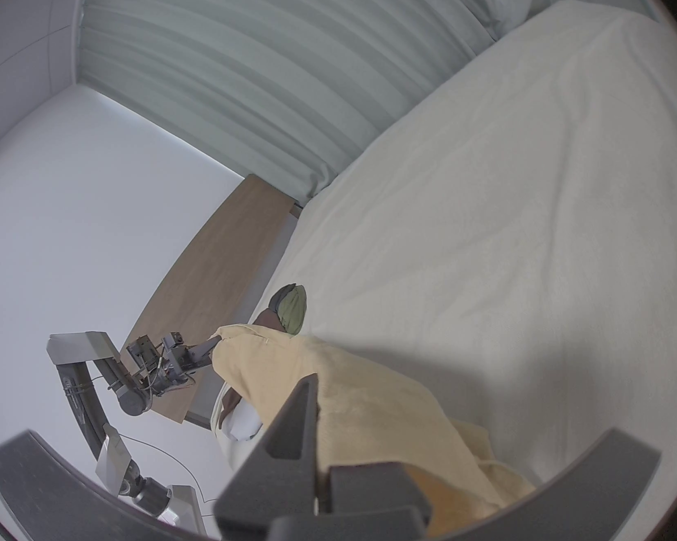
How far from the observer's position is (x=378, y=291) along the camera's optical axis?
1.243 ft

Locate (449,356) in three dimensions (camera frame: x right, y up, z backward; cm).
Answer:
(12.5, -9.6, -21.6)

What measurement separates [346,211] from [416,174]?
0.305 meters

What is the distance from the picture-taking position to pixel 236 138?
1117 mm

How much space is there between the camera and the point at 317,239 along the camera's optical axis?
2.744 feet

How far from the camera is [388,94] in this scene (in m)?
0.829

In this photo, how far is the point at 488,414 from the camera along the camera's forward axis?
5.84 inches

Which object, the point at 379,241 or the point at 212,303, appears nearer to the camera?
the point at 379,241

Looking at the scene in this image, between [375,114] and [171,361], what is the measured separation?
4.165 feet

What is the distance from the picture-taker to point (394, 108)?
0.877m

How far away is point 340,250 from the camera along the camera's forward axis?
23.97 inches

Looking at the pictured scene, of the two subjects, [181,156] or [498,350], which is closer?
[498,350]

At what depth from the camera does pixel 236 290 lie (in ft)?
3.411

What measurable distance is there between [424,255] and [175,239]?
4.081 ft

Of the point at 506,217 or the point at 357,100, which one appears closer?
the point at 506,217

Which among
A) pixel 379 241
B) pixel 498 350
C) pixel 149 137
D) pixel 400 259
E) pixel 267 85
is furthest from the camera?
pixel 149 137

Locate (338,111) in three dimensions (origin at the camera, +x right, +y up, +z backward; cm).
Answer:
(1.3, 82.6, -94.8)

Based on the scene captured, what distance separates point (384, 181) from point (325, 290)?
0.376 m

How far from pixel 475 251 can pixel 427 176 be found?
0.863 ft

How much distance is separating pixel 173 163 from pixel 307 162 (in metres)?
0.924

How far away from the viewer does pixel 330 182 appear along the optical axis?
131.0cm

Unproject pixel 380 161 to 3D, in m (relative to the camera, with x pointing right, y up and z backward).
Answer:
(0.168, 0.418, -0.759)

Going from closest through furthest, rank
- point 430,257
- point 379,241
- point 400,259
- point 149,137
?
1. point 430,257
2. point 400,259
3. point 379,241
4. point 149,137
